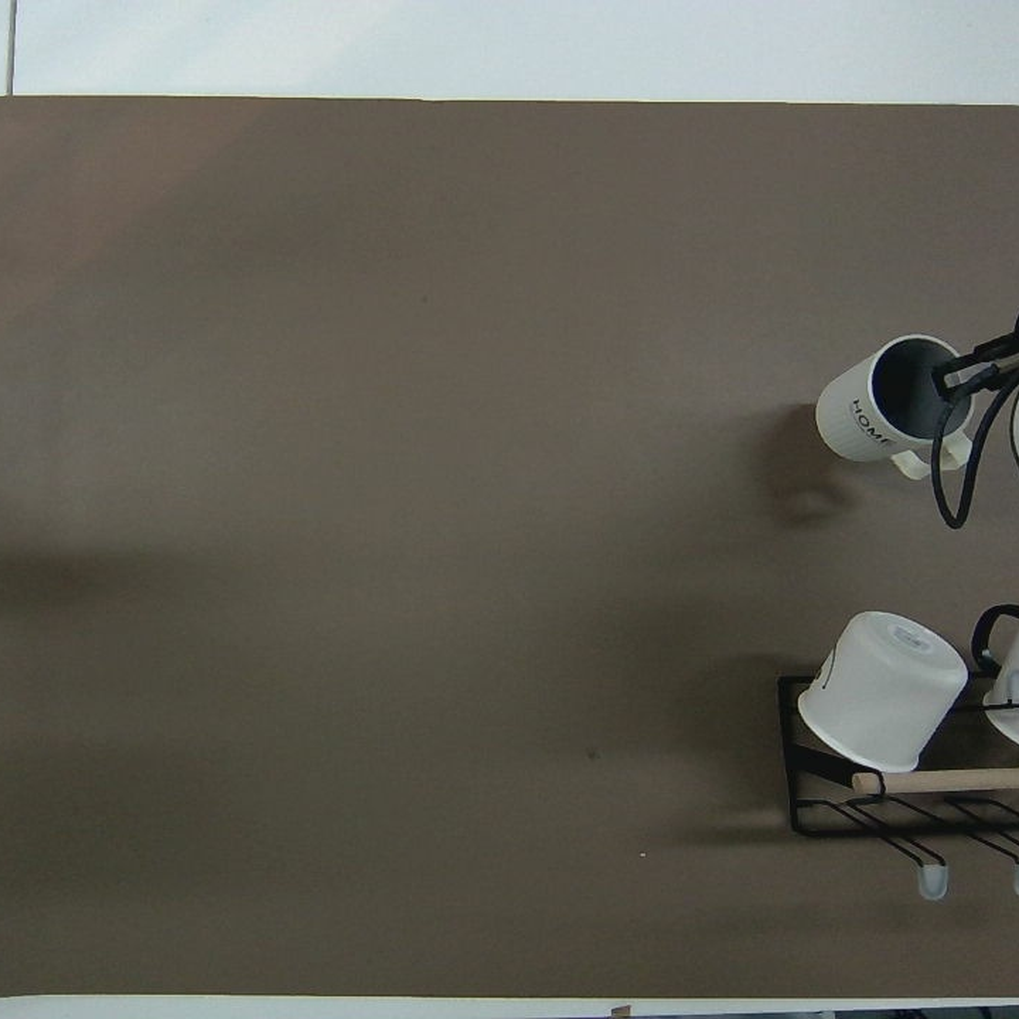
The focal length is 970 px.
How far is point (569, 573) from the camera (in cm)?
84.9
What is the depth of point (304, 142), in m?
0.890
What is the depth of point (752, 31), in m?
0.915
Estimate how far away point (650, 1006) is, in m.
0.811
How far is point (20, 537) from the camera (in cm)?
84.9
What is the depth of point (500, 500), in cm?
85.6
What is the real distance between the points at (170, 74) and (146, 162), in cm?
9.1
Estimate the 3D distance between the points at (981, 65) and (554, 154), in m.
0.414
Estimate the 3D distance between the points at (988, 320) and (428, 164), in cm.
52.7
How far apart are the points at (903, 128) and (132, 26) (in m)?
0.722
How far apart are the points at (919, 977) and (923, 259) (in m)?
0.623
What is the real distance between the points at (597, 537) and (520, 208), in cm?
30.8
